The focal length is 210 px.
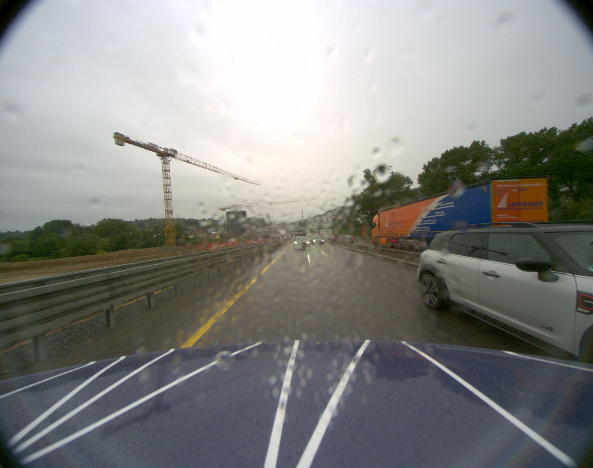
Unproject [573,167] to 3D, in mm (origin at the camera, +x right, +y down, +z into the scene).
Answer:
(58365, -14553, 44008)

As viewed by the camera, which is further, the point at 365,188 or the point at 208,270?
the point at 365,188

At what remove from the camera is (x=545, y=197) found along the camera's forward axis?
8.91m

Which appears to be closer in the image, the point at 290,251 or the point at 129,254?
the point at 290,251

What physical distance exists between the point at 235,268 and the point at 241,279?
2755 millimetres

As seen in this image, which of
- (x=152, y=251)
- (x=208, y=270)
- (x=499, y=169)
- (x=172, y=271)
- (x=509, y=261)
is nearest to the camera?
(x=509, y=261)

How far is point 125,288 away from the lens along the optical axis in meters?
4.09

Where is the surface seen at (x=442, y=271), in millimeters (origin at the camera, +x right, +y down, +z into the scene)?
(2528, 612, 3632)

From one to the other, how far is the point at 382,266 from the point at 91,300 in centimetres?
1013

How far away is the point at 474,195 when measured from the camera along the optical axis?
35.1 ft

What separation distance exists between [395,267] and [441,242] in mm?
6147

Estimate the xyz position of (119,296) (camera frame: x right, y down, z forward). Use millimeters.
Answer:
(-3356, 1122, 3912)

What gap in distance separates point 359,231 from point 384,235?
5353 centimetres

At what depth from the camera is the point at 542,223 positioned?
29.2 feet

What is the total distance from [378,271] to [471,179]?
196 feet

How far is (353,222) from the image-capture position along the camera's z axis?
79.8 meters

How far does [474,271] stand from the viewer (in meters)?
2.98

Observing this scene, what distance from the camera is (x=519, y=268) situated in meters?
3.55

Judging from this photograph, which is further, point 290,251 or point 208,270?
point 290,251

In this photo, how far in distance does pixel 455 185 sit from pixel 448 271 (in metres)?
63.7

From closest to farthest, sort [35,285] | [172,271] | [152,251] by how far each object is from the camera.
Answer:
[172,271] → [35,285] → [152,251]

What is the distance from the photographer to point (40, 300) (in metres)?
2.83

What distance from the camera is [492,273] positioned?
2.84 m
